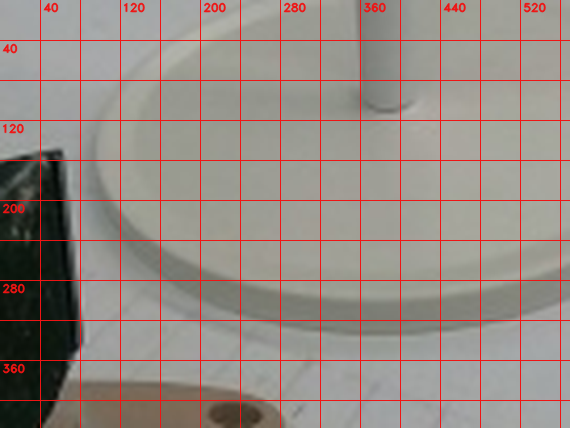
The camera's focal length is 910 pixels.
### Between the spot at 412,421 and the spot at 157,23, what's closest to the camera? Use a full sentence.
Checking the spot at 412,421 against the spot at 157,23, the one with less depth is the spot at 412,421.

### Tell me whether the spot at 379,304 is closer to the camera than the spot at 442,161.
Yes.

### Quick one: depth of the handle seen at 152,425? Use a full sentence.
The handle seen at 152,425 appears at a camera distance of 21.5 cm.

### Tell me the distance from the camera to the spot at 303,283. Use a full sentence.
As far as I can tell, the spot at 303,283 is 25.3 cm from the camera.

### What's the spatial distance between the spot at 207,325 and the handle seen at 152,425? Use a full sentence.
The real-world distance between the spot at 207,325 and the handle seen at 152,425 is approximately 4.8 cm.

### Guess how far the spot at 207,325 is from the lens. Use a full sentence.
From the lens, the spot at 207,325 is about 25.9 cm away.

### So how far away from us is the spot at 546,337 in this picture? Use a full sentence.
From the viewpoint of this photo, the spot at 546,337 is 24.2 cm away.

